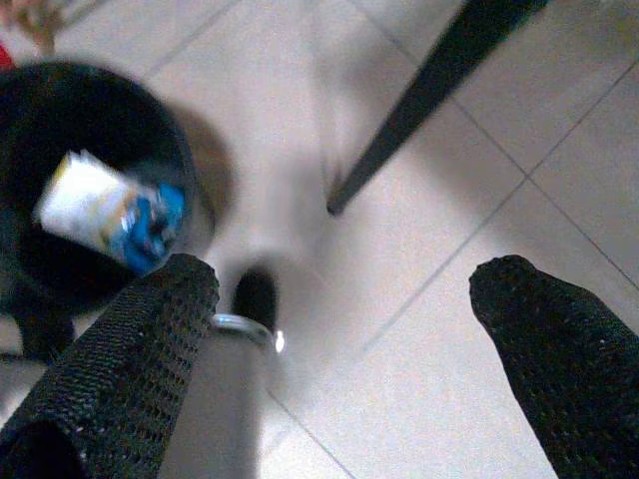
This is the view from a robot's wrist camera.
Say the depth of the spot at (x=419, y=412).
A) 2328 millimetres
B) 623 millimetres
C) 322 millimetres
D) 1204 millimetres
B

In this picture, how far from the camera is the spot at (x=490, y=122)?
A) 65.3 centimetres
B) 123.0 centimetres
A

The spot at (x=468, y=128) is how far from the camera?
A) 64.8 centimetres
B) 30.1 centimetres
A

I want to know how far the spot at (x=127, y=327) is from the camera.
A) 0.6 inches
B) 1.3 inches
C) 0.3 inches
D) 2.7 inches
D

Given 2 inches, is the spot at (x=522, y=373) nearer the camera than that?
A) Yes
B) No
B

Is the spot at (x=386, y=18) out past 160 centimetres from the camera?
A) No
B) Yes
A

